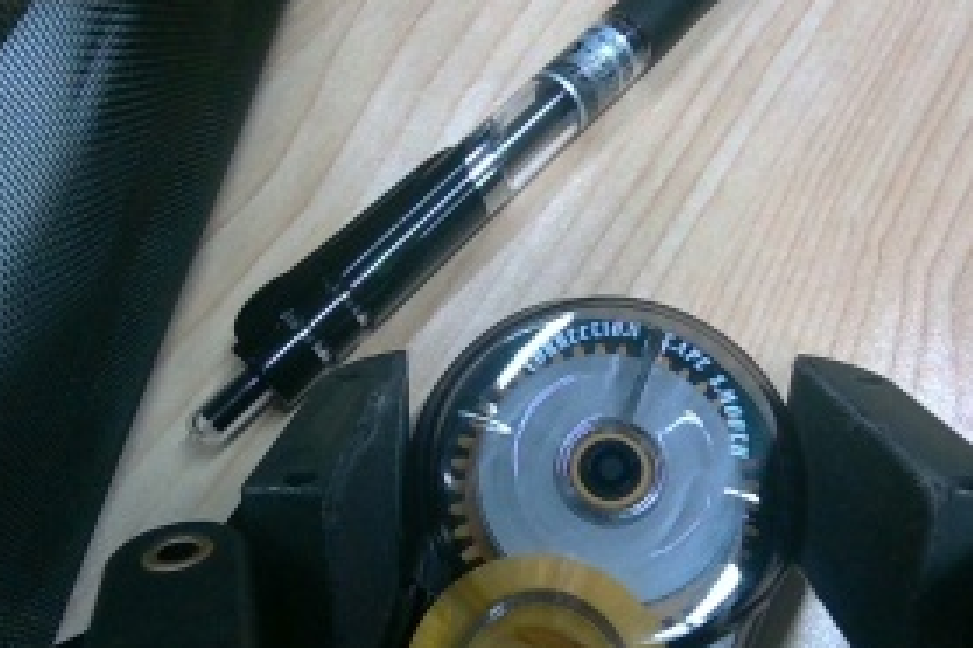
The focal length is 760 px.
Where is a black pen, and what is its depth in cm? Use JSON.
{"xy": [302, 320], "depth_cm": 10.8}
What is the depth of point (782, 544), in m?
0.09
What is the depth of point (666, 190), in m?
0.13
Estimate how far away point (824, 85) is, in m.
0.14
